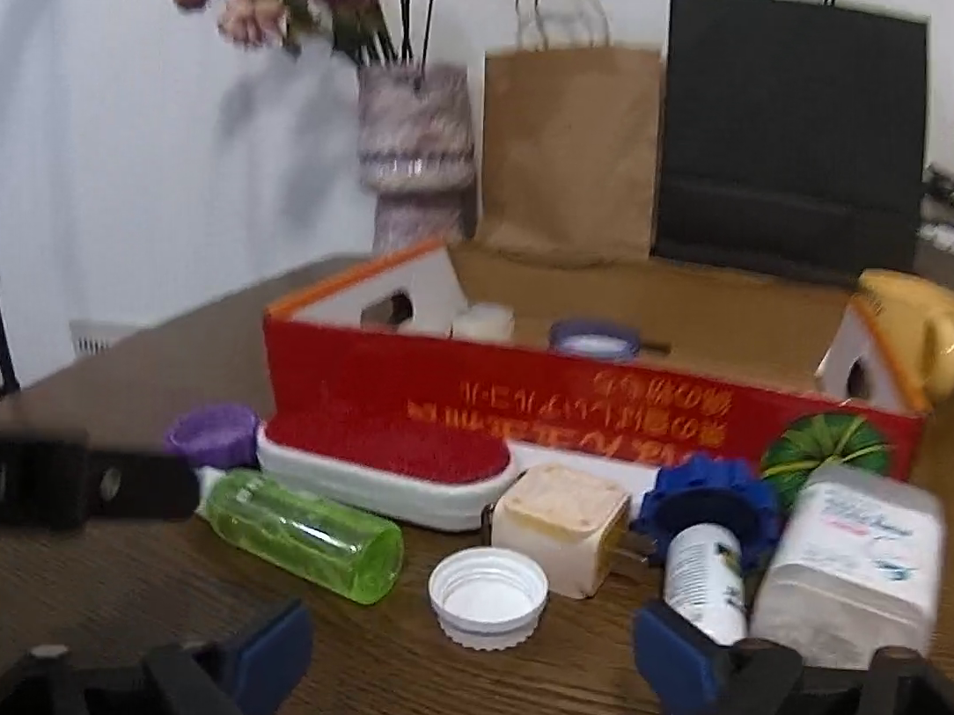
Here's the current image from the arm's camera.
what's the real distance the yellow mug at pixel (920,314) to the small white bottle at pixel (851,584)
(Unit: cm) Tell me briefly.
Straight line: 32.8 cm.
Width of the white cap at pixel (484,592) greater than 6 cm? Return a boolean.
False
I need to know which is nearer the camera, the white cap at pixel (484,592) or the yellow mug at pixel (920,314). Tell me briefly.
The white cap is closer.
